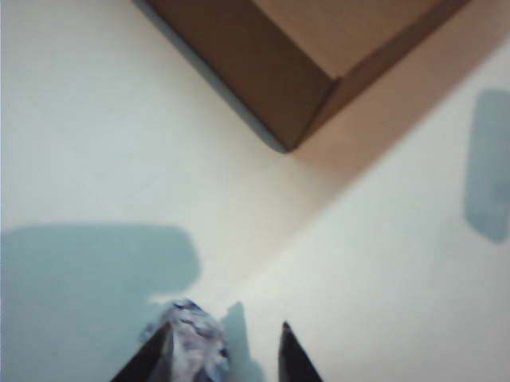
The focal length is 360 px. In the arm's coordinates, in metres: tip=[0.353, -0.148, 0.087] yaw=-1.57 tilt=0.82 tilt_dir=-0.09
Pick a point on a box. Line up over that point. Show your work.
Box: at (296, 59)
Going straight down, the gripper lands at: (224, 328)
Gap right in the picture ≈ 0.018 m
Gap up in the picture ≈ 0.084 m
Picture right, in the arm's axes = (cos(yaw), sin(yaw)) = (cos(-1.57), sin(-1.57)) = (0.001, -1.000)
Picture up, in the arm's axes = (-sin(yaw), cos(yaw)) = (1.000, 0.001)
Move = gap right * picture right + gap up * picture up = 0.018 * (0.001, -1.000) + 0.084 * (1.000, 0.001) = (0.084, -0.018) m
New position = tip + move = (0.353, -0.148) + (0.084, -0.018) = (0.437, -0.166) m
Length of the move = sqrt(0.084^2 + (-0.018)^2) = 0.086 m
Lined up before the move (within 0.02 m)? 0.086 >= 0.02, so no
